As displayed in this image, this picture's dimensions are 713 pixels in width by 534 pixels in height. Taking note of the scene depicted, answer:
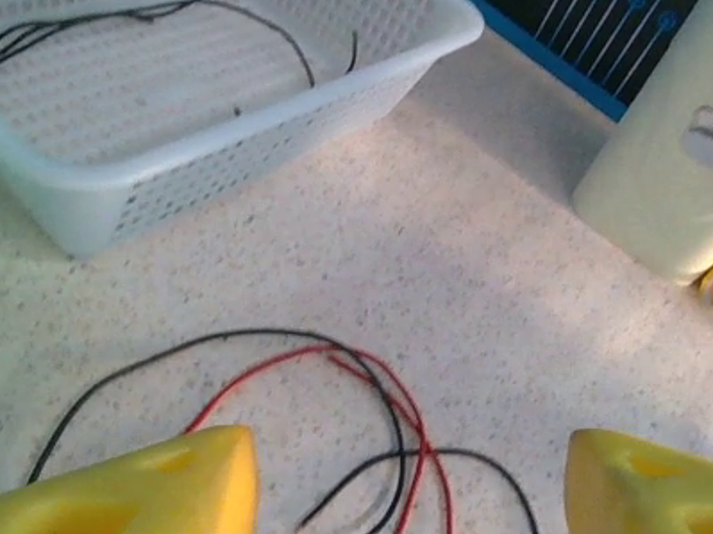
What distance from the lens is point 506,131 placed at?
0.59 metres

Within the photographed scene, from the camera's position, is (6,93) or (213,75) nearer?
(6,93)

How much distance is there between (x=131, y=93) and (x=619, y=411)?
38.2cm

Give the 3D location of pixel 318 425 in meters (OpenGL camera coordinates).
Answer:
(-0.019, -0.081, -0.368)

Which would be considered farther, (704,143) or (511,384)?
(704,143)

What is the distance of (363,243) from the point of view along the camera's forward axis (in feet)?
1.51

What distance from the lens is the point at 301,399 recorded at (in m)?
0.38

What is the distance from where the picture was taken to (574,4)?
27.55 inches

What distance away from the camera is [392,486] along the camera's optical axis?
14.16 inches

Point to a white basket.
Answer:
(188, 166)

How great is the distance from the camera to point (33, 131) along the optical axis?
0.43m

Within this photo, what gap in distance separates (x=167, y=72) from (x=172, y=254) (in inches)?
6.41

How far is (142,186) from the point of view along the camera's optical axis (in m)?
0.33

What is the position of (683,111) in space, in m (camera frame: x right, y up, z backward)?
(0.221, 0.105, -0.449)

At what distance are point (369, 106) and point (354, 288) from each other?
0.13 metres

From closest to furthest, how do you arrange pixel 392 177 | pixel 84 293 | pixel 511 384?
pixel 84 293, pixel 511 384, pixel 392 177

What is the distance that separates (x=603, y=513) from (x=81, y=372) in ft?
1.03

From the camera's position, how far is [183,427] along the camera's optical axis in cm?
34.7
